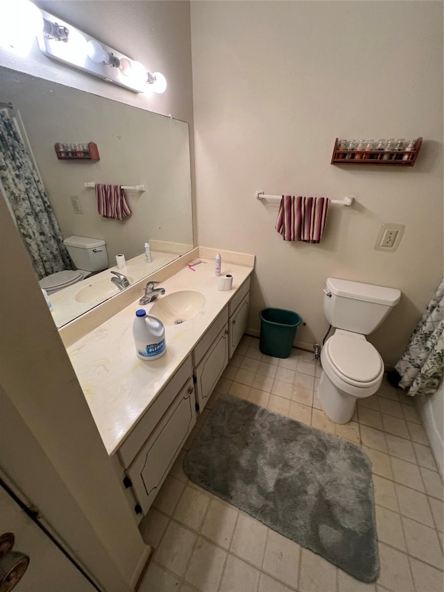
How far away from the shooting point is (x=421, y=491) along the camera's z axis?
1.18m

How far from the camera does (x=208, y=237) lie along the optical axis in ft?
6.36

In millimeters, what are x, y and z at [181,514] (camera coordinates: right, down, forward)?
(-192, 1034, 1104)

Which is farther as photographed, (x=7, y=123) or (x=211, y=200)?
(x=211, y=200)

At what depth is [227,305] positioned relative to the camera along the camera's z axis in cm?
143

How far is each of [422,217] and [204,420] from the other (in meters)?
1.79

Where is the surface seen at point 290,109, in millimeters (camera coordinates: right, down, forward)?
(407, -1110, 1388)

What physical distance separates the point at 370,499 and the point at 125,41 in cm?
248

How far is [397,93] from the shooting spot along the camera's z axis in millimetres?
1186

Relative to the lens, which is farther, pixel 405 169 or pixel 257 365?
pixel 257 365

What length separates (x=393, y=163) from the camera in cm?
125

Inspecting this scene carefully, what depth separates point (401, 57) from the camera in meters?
1.13

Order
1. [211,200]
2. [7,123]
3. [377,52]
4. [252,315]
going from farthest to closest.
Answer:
1. [252,315]
2. [211,200]
3. [377,52]
4. [7,123]

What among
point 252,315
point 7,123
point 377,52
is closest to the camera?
point 7,123

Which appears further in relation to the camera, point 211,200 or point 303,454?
point 211,200

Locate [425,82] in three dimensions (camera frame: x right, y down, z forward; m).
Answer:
(0.99, -1.04, 1.14)

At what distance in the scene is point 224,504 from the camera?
113 centimetres

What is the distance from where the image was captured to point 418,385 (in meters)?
1.43

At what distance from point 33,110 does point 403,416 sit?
8.11ft

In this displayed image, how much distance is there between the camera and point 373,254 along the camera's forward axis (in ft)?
5.01

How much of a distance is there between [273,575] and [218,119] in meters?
2.41

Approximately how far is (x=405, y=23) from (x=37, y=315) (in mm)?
1892

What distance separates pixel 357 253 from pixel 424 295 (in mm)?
495
